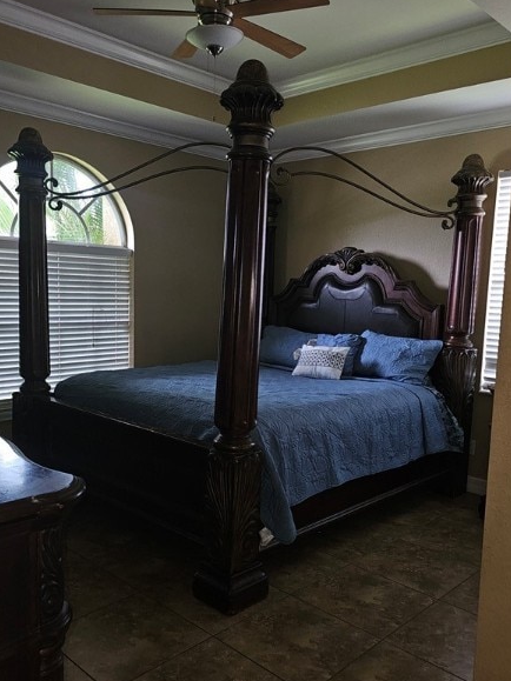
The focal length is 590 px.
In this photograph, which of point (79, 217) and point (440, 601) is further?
point (79, 217)

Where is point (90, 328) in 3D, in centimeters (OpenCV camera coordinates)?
(-132, -9, 466)

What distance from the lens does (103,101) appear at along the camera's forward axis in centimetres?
404

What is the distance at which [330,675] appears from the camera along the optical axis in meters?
2.16

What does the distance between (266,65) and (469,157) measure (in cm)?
150

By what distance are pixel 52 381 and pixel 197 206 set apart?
2015 mm

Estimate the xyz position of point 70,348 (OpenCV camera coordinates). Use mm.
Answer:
(-1450, 66, 4552)

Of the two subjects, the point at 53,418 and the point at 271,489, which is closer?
the point at 271,489

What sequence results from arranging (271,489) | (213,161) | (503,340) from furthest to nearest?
(213,161), (271,489), (503,340)

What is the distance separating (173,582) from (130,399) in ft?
3.30

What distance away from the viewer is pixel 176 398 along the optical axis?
10.4 ft

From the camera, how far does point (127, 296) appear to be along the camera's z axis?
16.1ft

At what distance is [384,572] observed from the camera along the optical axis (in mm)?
3000

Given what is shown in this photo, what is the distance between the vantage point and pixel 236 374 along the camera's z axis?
8.27ft

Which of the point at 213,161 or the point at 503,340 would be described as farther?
the point at 213,161

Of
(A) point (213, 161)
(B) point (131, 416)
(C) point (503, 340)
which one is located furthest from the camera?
(A) point (213, 161)

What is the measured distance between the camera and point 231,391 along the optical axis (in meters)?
2.53

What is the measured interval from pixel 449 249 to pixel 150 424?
104 inches

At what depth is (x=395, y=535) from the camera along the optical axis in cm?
348

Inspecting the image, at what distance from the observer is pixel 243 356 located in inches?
99.8

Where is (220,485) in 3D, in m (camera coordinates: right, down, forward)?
(-0.15, 0.63, 2.54)

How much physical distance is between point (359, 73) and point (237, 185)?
2129 mm

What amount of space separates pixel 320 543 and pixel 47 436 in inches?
70.2
